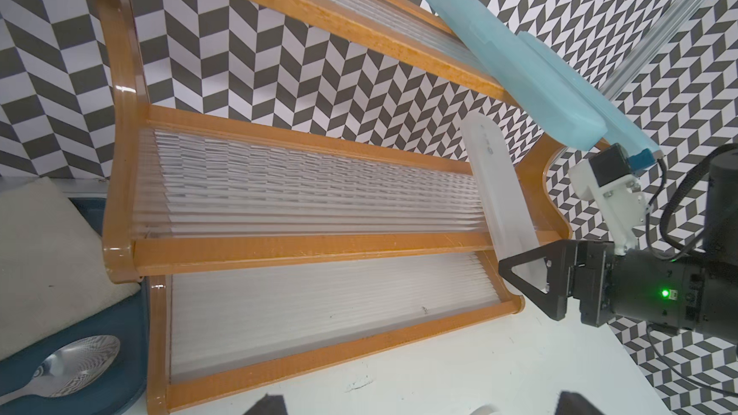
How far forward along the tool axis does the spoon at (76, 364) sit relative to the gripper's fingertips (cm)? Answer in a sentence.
The remaining forward travel before the fingers are even with the spoon at (76, 364) is 9.7 cm.

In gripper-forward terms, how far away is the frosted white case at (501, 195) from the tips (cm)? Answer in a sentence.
The forward offset of the frosted white case at (501, 195) from the gripper's fingertips along the tool axis is 25.9 cm.

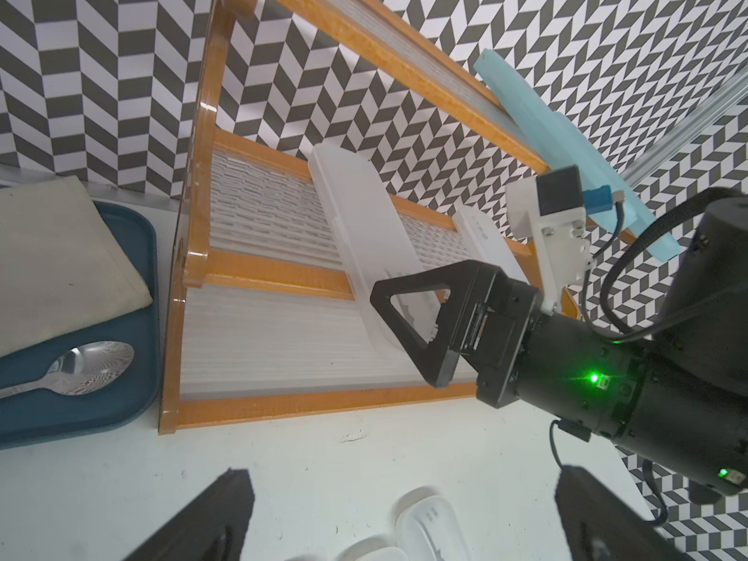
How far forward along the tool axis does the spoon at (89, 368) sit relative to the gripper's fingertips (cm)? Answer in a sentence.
The remaining forward travel before the fingers are even with the spoon at (89, 368) is 13.6 cm.

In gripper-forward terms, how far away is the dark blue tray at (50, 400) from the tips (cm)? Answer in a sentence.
The forward offset of the dark blue tray at (50, 400) from the gripper's fingertips along the tool axis is 11.8 cm.

